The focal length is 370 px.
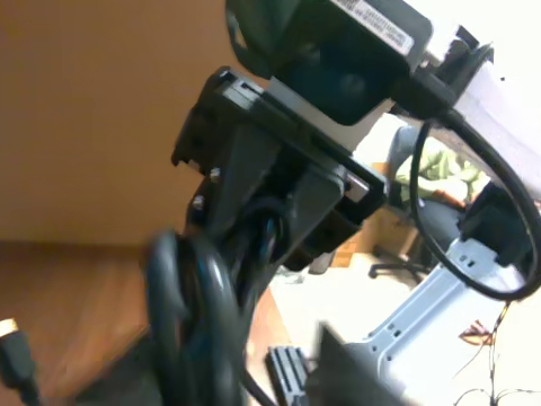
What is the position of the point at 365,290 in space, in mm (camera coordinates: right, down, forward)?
(618, 571, 2434)

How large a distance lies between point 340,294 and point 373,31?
2.341m

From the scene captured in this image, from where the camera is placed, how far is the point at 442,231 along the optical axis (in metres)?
2.244

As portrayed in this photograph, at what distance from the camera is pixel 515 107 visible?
0.304 metres

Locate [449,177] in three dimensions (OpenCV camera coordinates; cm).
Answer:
(114.1, -16.3, 241.3)

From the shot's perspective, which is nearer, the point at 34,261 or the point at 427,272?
the point at 34,261

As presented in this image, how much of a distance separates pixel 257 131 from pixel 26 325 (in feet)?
2.076

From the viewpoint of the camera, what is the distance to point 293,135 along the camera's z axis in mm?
163

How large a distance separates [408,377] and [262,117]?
37.1 cm

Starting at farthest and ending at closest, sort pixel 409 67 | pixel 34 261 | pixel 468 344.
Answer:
pixel 468 344, pixel 34 261, pixel 409 67

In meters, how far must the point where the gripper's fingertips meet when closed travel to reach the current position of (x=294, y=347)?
0.609

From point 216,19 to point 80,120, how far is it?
1.146ft

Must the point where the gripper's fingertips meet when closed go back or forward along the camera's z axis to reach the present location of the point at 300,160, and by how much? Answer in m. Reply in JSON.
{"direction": "forward", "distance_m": 0.066}

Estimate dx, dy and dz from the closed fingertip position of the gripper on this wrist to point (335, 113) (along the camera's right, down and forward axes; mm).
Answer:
(32, -69, 51)

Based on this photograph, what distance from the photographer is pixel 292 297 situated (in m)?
2.194

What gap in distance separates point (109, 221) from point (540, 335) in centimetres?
253.4

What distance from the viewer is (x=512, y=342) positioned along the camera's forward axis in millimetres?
2129

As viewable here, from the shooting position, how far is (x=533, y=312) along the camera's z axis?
246.8 centimetres

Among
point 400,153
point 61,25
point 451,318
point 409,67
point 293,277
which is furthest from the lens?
point 400,153

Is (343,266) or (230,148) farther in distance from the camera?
(343,266)

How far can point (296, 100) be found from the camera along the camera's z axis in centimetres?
17.0

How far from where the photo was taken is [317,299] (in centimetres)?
222.4

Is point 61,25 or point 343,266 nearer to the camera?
point 61,25

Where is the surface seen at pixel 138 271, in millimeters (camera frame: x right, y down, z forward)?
(-292, 150, 788)

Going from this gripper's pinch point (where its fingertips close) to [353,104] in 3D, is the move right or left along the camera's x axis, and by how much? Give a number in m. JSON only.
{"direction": "right", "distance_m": 0.037}

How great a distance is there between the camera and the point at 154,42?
716 millimetres

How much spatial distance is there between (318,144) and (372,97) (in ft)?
0.157
